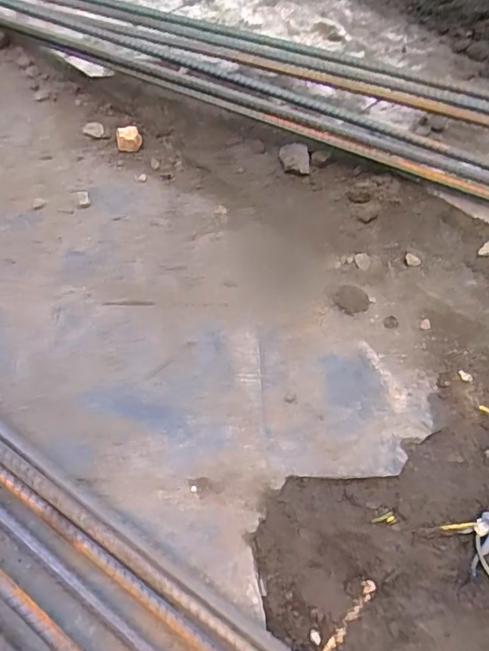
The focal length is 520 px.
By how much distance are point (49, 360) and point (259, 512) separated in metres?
0.266

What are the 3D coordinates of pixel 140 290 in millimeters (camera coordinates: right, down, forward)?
(-120, -40, 596)

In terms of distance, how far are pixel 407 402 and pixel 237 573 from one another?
23.5cm

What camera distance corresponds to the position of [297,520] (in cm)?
47.5

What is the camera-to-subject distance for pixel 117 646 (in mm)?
401

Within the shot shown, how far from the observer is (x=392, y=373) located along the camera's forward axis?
544 mm

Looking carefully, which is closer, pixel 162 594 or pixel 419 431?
pixel 162 594

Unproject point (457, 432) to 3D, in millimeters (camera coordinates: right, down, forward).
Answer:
(210, 105, 511)

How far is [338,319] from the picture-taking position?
57.8 cm

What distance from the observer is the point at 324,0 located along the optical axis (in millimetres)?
905

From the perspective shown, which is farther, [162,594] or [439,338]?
[439,338]

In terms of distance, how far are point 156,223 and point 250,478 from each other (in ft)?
1.110

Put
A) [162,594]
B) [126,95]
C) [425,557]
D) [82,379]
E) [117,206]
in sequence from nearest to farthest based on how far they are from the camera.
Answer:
[162,594] < [425,557] < [82,379] < [117,206] < [126,95]

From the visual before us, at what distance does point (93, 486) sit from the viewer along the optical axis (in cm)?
47.2

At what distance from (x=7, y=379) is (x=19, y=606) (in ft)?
0.714

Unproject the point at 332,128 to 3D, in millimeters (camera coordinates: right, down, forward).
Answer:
(110, -246, 648)

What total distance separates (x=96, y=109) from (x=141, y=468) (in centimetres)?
55.1

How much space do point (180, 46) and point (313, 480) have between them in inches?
24.57

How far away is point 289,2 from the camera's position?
882 millimetres

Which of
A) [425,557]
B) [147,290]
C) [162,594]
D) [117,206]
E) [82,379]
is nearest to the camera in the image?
[162,594]

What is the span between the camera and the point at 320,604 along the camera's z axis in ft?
1.481

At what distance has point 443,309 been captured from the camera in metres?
0.573

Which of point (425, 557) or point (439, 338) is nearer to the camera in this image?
point (425, 557)
